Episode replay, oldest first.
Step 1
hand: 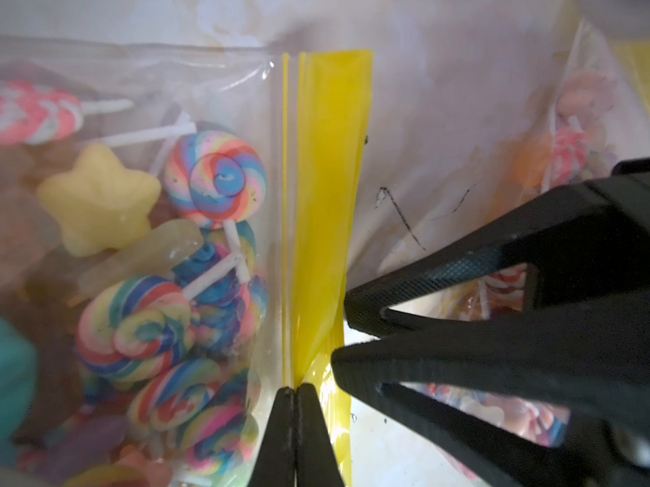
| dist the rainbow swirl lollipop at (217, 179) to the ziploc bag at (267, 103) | 2.8 centimetres |
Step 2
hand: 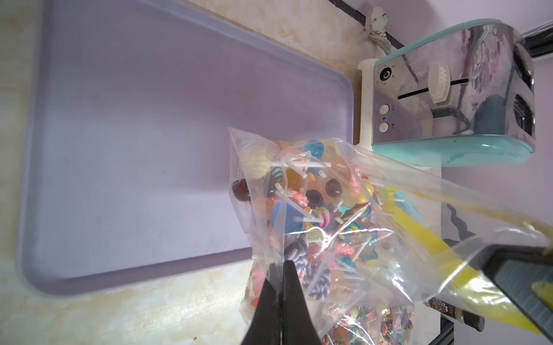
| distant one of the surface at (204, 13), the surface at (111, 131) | The surface at (204, 13) |
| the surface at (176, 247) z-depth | 20.6 centimetres |
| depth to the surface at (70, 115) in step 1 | 6.3 centimetres |
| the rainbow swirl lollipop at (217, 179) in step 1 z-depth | 7.8 centimetres |
